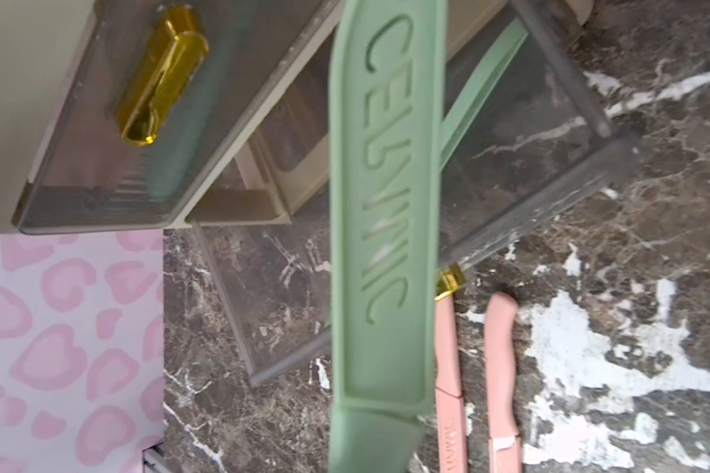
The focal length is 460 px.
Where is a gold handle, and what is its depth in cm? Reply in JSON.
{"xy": [176, 45], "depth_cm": 13.5}
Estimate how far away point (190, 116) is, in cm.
17.9
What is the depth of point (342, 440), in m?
0.081
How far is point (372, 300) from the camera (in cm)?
7.7
